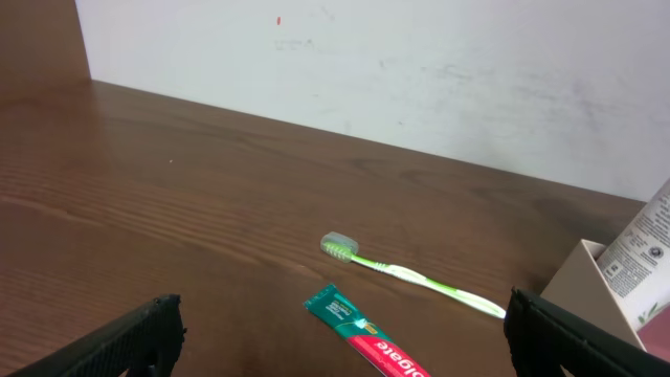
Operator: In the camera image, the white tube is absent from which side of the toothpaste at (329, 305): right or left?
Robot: Left.
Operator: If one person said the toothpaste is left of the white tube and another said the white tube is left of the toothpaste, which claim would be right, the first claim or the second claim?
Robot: The first claim.
